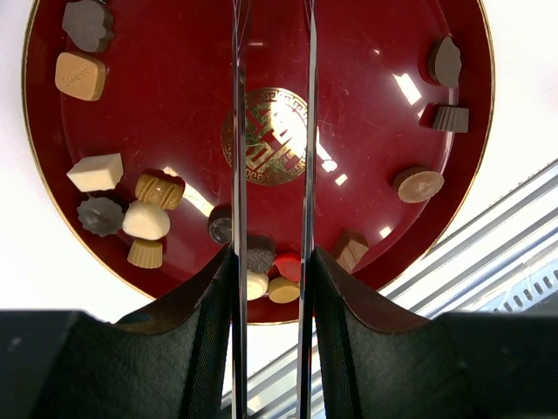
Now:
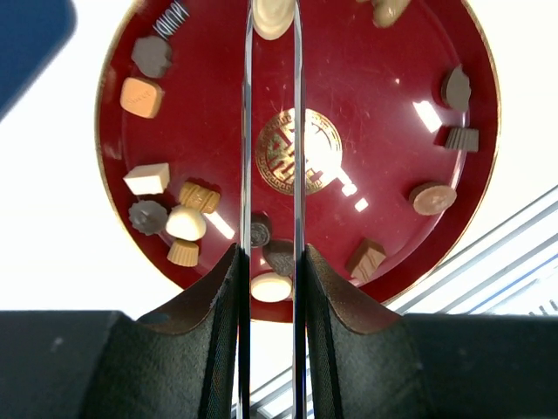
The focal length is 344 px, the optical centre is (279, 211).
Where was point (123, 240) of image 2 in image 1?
[76, 241]
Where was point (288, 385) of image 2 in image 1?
[268, 381]
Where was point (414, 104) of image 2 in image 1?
[398, 79]
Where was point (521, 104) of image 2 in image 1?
[514, 78]
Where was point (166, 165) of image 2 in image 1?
[117, 156]
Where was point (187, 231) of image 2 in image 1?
[149, 230]
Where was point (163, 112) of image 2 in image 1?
[108, 93]
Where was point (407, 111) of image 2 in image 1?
[390, 87]
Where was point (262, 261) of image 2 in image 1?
hidden
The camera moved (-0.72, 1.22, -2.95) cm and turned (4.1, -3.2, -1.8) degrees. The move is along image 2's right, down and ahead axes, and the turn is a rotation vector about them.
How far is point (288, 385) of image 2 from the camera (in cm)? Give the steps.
Same point in image 1: (268, 381)
Lens distortion: small
Without the rotation = (268, 381) rotated by (-4.1, 3.2, 1.8) degrees = (281, 413)
Parallax in y = 413 - 385 = 28 px
Pixels from centre = 413 - 211 = 202 px
Depth = (focal length × move down - pixels from centre × move ahead) / parallax = (344 × 1.22 - 202 × (-2.95)) / 28 = (419.68 - (-595.9)) / 28 = 1015.58 / 28 = 36.3 cm
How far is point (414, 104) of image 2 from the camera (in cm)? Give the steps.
Same point in image 1: (398, 79)
Lens distortion: small
Without the rotation = (398, 79) rotated by (-4.1, 3.2, 1.8) degrees = (420, 108)
Parallax in x = 420 - 414 = 6 px, too small to triangulate
Depth ≈ 26.7 cm
